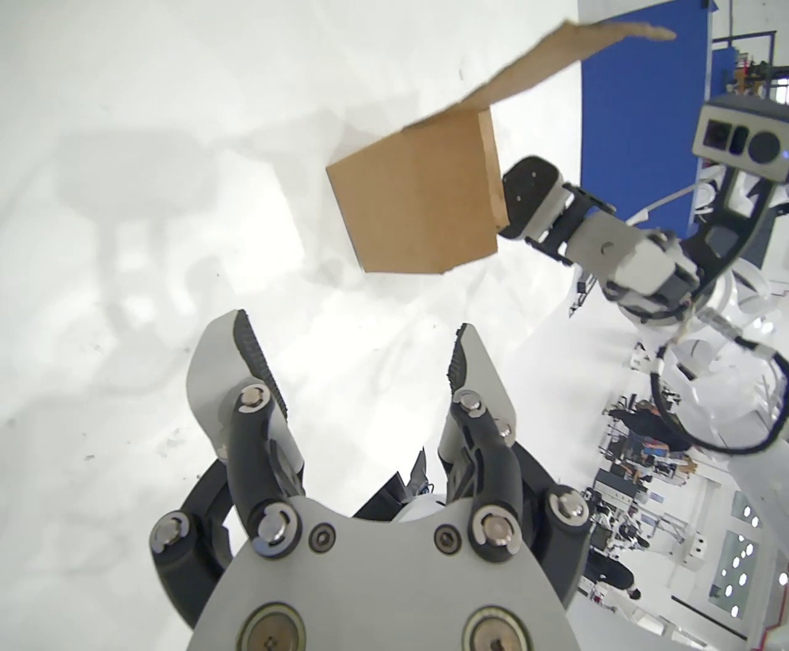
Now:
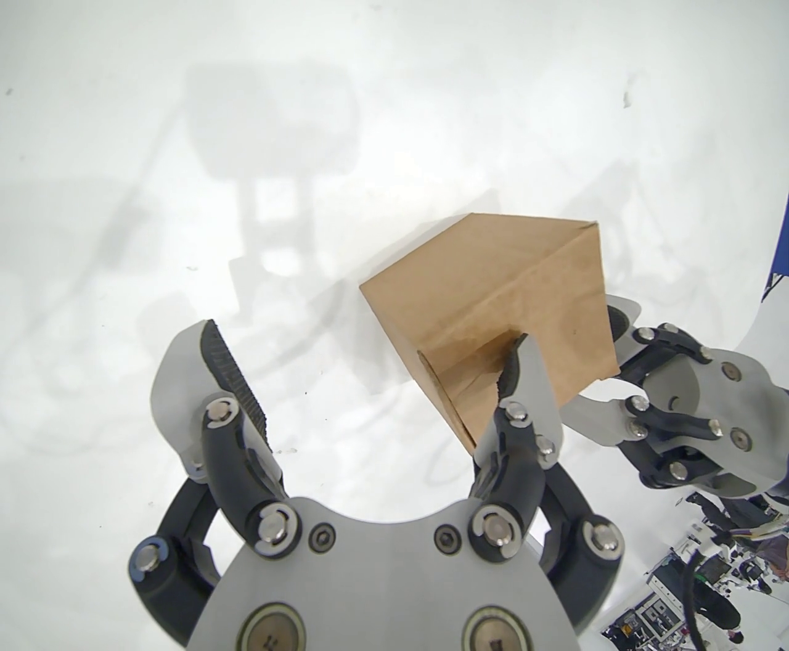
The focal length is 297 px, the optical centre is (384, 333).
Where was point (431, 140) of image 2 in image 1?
[328, 57]
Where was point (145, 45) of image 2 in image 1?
out of view
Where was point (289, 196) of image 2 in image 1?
[209, 65]
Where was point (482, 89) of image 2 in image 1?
[363, 33]
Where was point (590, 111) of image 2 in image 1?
[438, 75]
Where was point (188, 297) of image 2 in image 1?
[95, 137]
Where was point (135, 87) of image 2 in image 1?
out of view
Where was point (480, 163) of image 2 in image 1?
[366, 88]
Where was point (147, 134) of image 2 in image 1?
out of view
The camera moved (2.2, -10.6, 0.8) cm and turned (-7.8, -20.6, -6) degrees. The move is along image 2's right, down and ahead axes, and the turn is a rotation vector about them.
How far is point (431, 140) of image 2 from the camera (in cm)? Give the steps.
Same point in image 1: (328, 57)
Lens distortion: too large to triangulate
Estimated depth ≈ 15.0 cm
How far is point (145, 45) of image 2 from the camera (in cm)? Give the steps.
Same point in image 1: out of view, so can't triangulate
Estimated depth ≈ 10.1 cm
